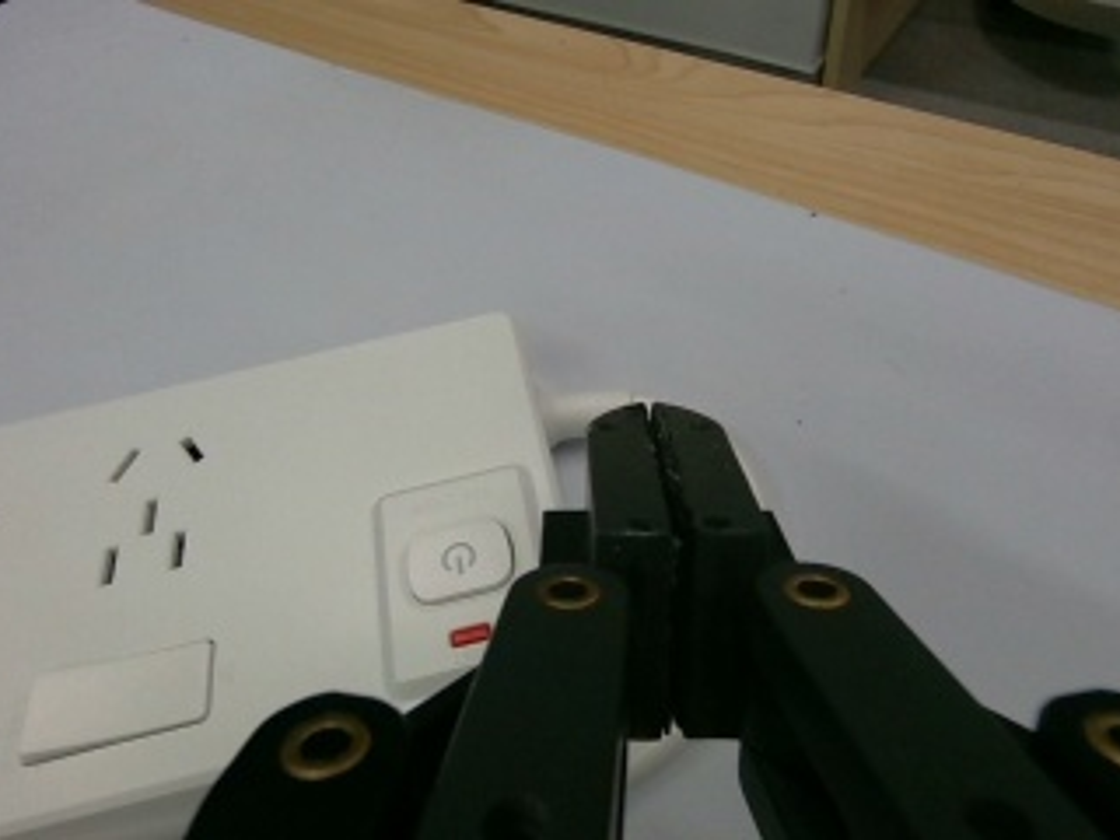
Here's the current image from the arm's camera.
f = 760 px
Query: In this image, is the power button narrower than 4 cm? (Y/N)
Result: Y
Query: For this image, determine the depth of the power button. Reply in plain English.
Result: 13.1 cm or so.
